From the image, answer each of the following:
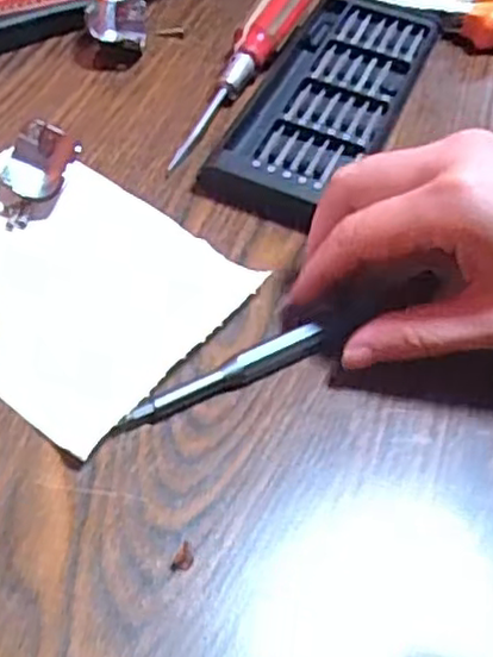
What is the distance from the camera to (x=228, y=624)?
236 mm

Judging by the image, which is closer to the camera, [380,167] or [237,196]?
[380,167]

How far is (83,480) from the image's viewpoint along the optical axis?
0.256 meters

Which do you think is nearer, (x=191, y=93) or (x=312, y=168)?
(x=312, y=168)

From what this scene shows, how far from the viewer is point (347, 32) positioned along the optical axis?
1.339 ft

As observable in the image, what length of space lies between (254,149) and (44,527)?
0.616 feet

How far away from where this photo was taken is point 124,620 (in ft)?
0.759

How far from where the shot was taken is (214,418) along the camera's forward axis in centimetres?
27.8

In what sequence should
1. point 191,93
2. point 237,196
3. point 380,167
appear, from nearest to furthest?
1. point 380,167
2. point 237,196
3. point 191,93

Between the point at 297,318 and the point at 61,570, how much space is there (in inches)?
5.20

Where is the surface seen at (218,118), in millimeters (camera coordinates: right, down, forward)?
(-14, -100, 375)

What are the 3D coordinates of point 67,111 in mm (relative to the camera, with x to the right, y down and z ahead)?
(-86, -104, 369)

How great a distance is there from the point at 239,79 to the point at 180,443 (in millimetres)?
197

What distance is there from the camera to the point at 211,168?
0.335 meters

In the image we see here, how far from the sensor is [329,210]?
0.291 metres

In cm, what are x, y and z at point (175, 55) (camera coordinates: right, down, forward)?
(-3.7, -14.3, 40.8)

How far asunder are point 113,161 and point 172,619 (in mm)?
204

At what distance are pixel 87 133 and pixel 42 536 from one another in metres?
0.194

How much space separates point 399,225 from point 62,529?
0.145m

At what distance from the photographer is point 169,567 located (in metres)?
0.243

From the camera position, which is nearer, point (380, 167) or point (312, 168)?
point (380, 167)

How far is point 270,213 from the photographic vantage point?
1.115 ft

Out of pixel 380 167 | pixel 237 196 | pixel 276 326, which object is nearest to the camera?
pixel 380 167
